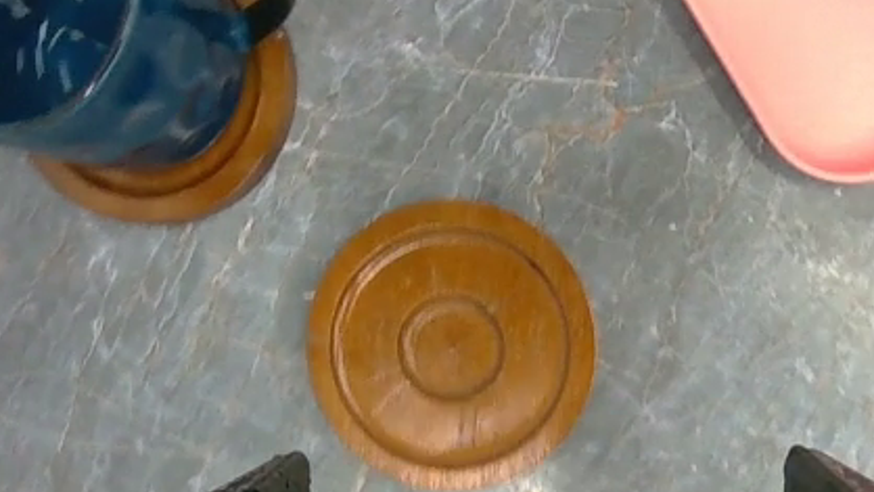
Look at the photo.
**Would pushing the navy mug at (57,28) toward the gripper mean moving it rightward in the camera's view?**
yes

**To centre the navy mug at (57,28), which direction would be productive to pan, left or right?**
left

